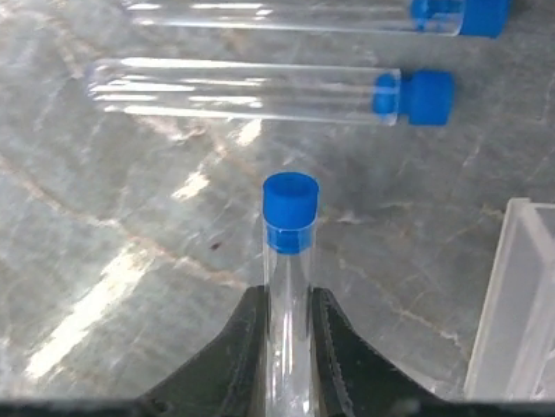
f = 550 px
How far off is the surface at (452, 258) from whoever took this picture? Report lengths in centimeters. 15.5 cm
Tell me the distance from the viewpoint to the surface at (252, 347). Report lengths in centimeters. 10.0 cm
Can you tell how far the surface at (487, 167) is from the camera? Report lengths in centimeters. 14.0 cm
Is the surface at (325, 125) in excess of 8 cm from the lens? yep
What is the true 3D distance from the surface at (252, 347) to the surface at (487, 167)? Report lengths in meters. 0.080 m
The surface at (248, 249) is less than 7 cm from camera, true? nope
